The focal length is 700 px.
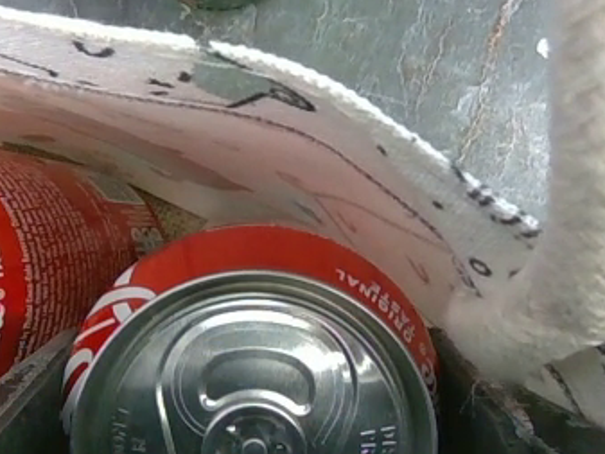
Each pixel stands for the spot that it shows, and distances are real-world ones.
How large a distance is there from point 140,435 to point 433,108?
0.507ft

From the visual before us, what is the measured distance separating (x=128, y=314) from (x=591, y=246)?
62mm

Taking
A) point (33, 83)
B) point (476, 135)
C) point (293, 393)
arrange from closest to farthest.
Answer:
1. point (293, 393)
2. point (33, 83)
3. point (476, 135)

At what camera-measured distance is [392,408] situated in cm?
10.3

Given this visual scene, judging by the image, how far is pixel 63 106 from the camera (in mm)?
137

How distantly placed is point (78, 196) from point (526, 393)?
0.108 m

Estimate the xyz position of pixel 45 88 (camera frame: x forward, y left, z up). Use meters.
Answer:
(0.126, 0.047, 0.025)

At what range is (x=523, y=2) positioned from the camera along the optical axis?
0.724ft

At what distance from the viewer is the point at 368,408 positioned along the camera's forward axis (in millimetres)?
103

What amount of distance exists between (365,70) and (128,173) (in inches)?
3.22

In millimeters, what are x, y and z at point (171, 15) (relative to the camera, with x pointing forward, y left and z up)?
(235, 44, 71)

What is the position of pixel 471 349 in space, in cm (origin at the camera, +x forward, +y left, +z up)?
(11.7, -2.8, -2.0)

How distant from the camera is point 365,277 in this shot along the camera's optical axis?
0.110 meters

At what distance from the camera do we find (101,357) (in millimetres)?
99

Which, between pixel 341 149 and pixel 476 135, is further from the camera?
pixel 476 135

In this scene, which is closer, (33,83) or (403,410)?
(403,410)

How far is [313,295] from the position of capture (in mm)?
101

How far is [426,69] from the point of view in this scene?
0.224 meters

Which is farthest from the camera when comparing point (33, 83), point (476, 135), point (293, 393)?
point (476, 135)

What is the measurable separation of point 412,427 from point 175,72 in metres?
0.063

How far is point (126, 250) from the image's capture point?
17.8cm

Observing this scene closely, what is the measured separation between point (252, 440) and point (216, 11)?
0.561ft

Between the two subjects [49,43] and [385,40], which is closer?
[49,43]
